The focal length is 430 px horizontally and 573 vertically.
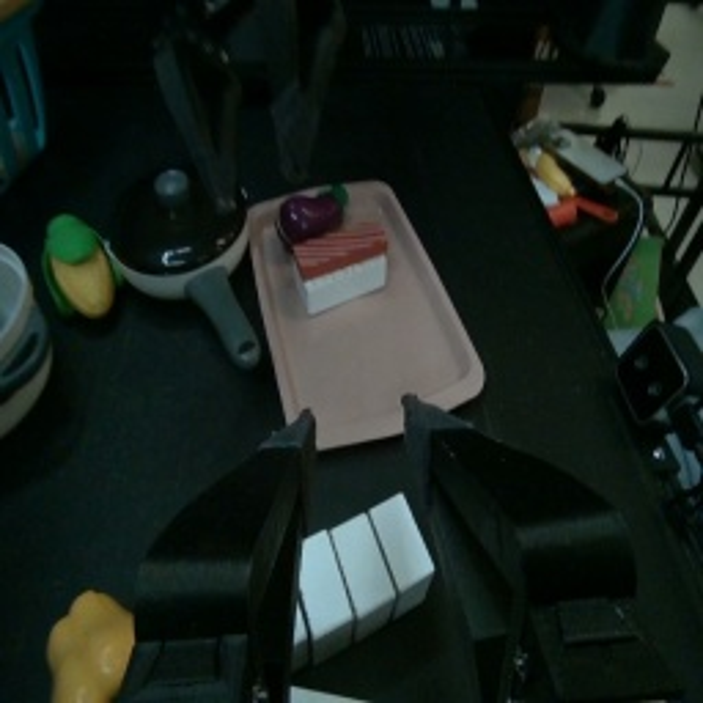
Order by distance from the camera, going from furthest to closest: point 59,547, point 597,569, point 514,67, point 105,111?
point 514,67 > point 105,111 > point 59,547 > point 597,569

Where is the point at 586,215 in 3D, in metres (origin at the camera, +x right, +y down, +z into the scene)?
(0.395, -0.177, 0.718)

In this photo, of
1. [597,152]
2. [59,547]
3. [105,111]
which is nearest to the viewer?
[59,547]

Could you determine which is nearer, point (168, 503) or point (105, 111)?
point (168, 503)

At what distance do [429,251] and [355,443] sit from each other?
6.92 inches

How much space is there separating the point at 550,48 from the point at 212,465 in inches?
25.69

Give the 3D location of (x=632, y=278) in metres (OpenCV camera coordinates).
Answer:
(0.720, -0.148, 1.091)

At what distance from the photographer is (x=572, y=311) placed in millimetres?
358

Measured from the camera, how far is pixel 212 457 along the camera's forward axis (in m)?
0.279

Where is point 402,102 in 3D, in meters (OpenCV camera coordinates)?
(0.064, -0.240, 0.543)

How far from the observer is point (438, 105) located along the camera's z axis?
0.542 meters

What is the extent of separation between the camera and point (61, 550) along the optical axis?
245mm

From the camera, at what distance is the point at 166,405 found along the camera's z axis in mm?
298

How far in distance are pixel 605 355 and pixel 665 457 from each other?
0.071 m

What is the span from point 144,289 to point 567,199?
0.671m

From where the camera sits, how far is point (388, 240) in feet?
1.305

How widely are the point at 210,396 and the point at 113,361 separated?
7.9 cm

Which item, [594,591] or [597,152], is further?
[597,152]

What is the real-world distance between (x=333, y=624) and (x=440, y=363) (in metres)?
0.172

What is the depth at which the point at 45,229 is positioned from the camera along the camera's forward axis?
390 mm

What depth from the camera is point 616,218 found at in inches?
27.92

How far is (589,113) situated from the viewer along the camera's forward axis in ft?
7.355

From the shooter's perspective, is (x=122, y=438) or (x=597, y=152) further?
(x=597, y=152)
